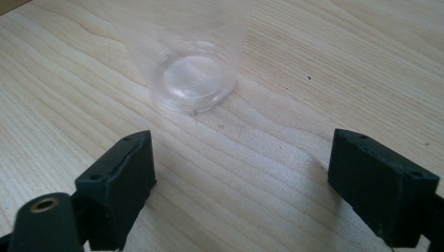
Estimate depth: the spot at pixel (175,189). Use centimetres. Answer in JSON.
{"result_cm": 9.9}
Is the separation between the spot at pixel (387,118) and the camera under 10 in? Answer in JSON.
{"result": true}
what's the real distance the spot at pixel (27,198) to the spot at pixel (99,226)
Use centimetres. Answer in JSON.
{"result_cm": 6.5}
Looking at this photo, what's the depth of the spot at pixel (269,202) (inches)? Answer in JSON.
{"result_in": 3.8}
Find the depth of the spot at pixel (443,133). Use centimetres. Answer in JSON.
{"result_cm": 11.2}
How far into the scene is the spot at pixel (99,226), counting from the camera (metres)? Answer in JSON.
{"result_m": 0.059}
